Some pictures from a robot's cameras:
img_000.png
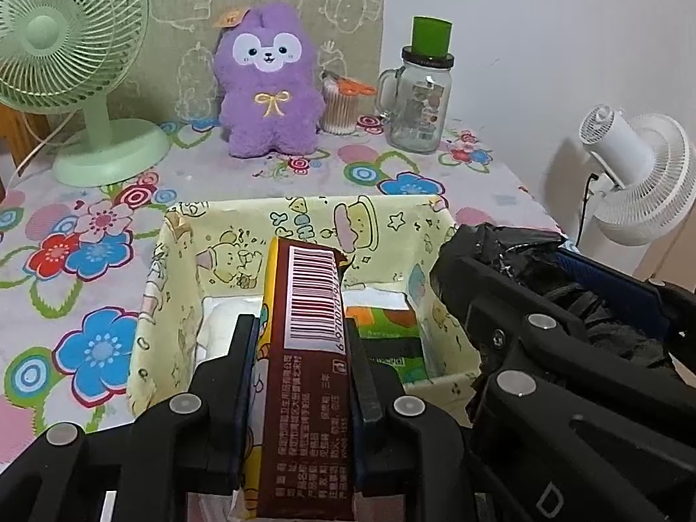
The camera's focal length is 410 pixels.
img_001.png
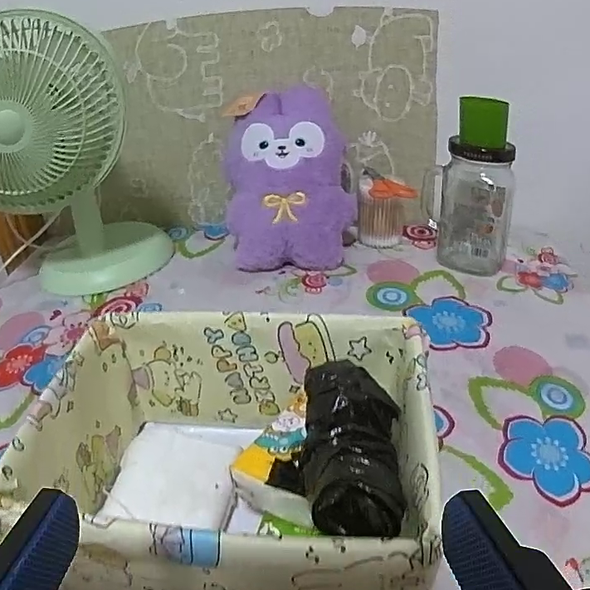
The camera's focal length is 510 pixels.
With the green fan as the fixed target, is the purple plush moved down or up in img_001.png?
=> Up.
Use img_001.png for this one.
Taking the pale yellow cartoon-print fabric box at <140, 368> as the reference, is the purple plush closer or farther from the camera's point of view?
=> Farther.
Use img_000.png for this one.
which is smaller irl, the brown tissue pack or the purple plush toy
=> The brown tissue pack.
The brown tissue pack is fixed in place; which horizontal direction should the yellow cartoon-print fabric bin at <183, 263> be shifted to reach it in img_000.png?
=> Right.
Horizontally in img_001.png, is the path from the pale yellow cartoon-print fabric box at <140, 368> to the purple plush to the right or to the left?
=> Right.
